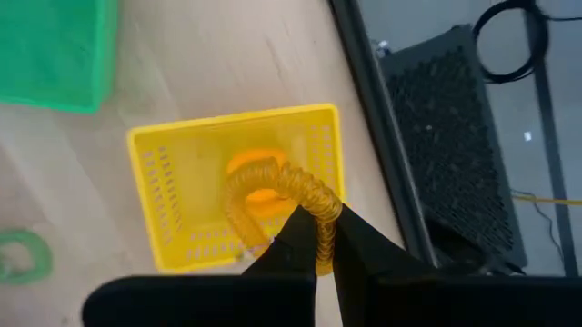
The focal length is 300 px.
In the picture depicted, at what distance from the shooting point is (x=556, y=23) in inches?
48.29

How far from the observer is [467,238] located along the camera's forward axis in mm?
345

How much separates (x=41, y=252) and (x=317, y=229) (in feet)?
0.979

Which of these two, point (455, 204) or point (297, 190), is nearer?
point (297, 190)

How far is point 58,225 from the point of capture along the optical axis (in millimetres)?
261

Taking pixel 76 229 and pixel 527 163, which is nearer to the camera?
pixel 76 229

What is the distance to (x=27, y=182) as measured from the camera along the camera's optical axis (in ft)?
0.820

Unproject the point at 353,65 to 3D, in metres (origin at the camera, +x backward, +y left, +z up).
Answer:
(-0.276, -0.058, 0.094)

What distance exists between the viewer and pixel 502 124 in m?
1.262

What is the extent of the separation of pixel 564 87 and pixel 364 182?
1.542m

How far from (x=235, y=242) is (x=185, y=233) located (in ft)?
0.154

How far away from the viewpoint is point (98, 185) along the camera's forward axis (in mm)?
261

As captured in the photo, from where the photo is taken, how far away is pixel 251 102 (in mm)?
271

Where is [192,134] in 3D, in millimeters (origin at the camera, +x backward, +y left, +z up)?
(-246, 84, 26)

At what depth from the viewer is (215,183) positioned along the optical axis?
0.270m

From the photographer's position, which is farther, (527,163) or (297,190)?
(527,163)

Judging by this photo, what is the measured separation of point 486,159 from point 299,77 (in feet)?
1.851
